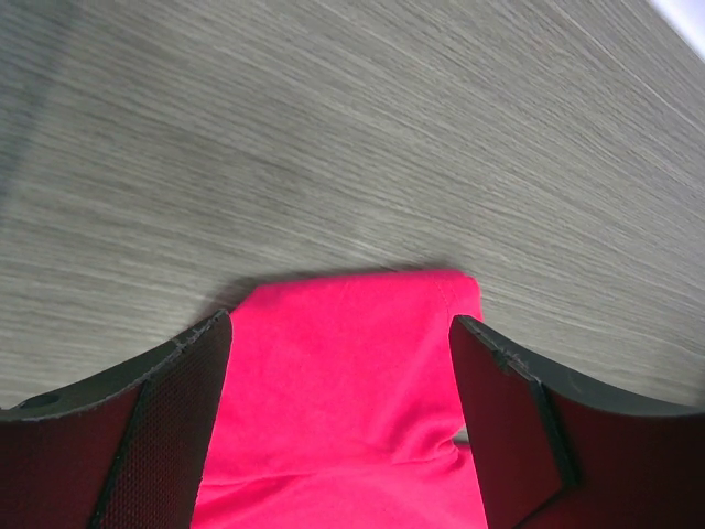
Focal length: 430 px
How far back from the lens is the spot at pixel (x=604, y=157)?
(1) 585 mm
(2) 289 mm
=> (2) 289 mm
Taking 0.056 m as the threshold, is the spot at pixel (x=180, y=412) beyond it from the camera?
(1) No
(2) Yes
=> (2) Yes
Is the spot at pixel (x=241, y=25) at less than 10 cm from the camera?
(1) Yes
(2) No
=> (2) No
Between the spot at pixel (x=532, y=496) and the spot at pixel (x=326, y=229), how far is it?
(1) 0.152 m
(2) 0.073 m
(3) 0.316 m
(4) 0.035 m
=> (1) 0.152 m
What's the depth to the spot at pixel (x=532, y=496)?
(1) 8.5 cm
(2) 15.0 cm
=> (1) 8.5 cm
